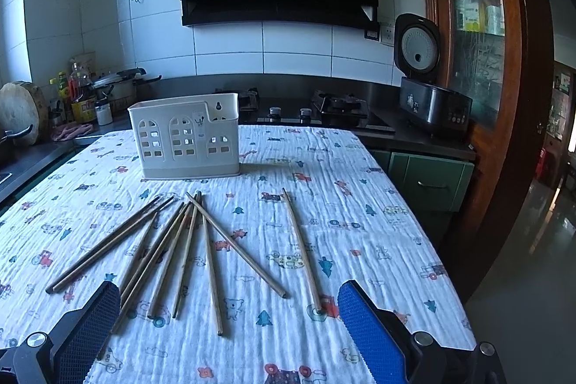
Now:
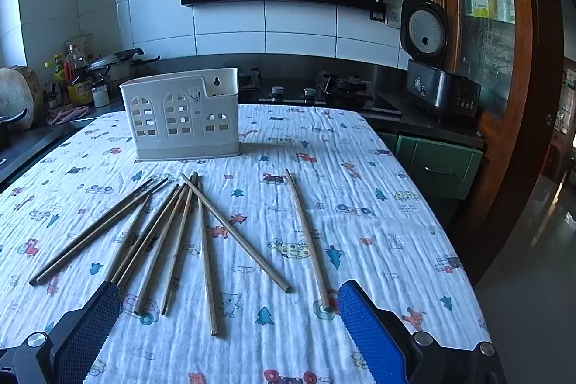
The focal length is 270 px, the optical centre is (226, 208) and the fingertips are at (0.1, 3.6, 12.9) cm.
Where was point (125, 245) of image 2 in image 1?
[137, 257]
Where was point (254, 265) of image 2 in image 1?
[254, 274]
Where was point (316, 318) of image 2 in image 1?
[310, 320]
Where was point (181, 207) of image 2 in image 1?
[187, 223]
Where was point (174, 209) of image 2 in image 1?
[181, 225]
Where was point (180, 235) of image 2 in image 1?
[187, 248]
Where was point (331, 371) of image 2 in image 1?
[324, 365]
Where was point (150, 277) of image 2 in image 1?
[161, 285]
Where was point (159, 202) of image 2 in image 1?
[166, 218]
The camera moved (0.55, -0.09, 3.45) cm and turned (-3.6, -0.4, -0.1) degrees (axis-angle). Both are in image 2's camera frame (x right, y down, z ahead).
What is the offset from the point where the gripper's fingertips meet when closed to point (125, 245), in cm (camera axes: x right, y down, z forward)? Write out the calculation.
Match in image 1: (137, 257)
Lens distortion: small
Without the rotation = (137, 257) rotated by (3.6, 0.4, 0.1) degrees = (140, 239)
Parallax in x = 140 − 125 = 15 px
Pixels from centre = 140 − 226 = -86 px
Depth = (focal length × move right − pixels from centre × move ahead) / parallax = (270 × 0.55 − (-86) × 3.45) / 15 = (148.5 − (-296.7)) / 15 = 445.2 / 15 = 29.7 cm
Right of the camera ≈ -11.7 cm
Down from the camera ≈ 4.3 cm
Offset = (right, down, depth) − fingertips = (-11.7, 4.3, 29.7) − (0.1, 3.6, 12.9) = (-11.8, 0.7, 16.8) cm
Is that point where the fingertips would close? no
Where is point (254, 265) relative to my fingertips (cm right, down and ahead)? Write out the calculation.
Match in image 1: (254, 274)
Lens distortion: small
Without the rotation = (254, 274) rotated by (3.6, 0.4, 0.1) degrees = (255, 256)
Parallax in y = 256 − 265 = -9 px, too small to triangulate
Estimated depth ≈ 26.5 cm
Right of the camera = (x − centre x) × depth / focal length = (254 − 226) × 26.5 / 270 = 2.7 cm
Down from the camera = (y − centre y) × depth / focal length = (265 − 208) × 26.5 / 270 = 5.6 cm
Offset = (right, down, depth) − fingertips = (2.7, 5.6, 26.5) − (0.1, 3.6, 12.9) = (2.6, 2.0, 13.6) cm
Is that point where the fingertips would close? no
